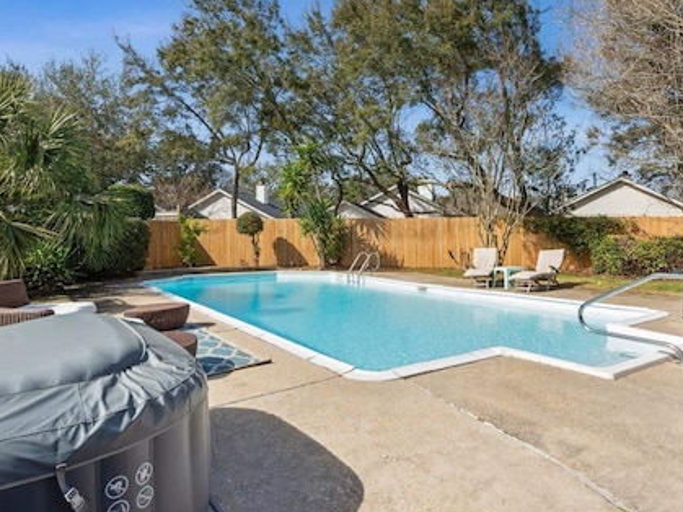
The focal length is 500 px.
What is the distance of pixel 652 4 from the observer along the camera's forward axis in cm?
955

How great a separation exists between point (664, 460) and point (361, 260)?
15185 millimetres

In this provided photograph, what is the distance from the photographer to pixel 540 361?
5203 mm

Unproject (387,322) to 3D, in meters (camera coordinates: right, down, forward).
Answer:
(0.90, 1.25, 9.60)

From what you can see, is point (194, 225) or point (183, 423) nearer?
point (183, 423)

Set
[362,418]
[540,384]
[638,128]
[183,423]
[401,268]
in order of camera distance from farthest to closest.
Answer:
1. [401,268]
2. [638,128]
3. [540,384]
4. [362,418]
5. [183,423]

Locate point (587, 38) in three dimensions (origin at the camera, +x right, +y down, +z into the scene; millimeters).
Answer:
(6060, -5362, 11522)

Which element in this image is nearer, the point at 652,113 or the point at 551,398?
the point at 551,398

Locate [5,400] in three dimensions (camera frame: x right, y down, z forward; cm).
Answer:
(-119, 51, 190)

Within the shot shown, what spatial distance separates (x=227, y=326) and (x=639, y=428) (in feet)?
18.0

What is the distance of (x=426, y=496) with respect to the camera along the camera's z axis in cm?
277

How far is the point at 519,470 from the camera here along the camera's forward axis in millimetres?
2999

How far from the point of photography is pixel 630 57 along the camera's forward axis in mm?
11179

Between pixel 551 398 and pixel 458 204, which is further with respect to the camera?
pixel 458 204

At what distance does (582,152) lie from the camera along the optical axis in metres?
15.3

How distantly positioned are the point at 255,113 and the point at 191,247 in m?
6.63

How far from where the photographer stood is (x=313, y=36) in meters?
19.7

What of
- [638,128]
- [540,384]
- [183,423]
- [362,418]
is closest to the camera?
[183,423]

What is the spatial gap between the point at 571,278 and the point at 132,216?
13.6 meters

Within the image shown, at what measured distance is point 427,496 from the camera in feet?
9.08

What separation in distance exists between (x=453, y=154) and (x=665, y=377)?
11.8m

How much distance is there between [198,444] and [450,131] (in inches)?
625

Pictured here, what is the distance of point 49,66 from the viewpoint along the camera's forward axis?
2405cm
